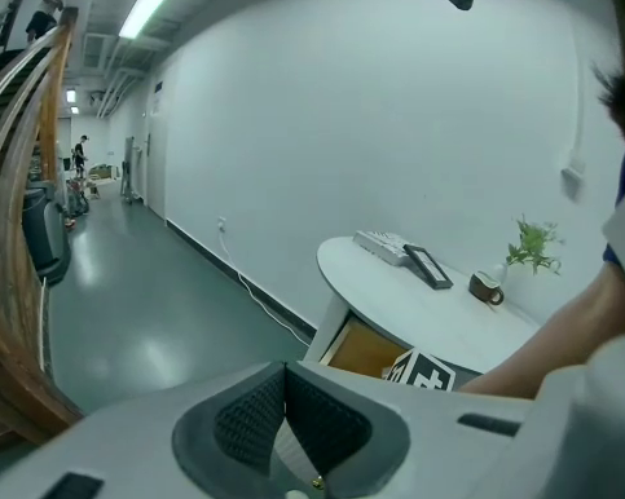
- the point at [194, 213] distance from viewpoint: 5.3 feet
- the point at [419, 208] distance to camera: 2.5 feet
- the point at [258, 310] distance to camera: 4.2 feet
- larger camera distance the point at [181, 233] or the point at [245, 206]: the point at [181, 233]
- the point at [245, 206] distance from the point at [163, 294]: 2.8 feet
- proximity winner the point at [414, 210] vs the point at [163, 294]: the point at [414, 210]
